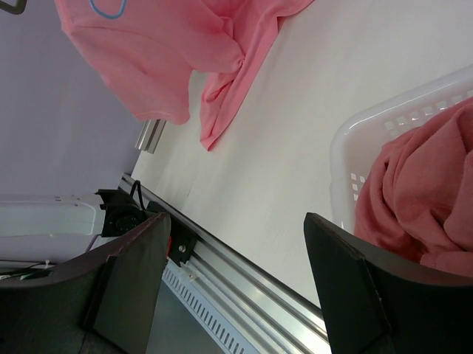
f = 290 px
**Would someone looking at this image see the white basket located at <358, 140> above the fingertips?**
yes

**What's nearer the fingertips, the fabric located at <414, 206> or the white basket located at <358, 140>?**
the fabric

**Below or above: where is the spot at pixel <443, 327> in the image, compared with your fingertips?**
below

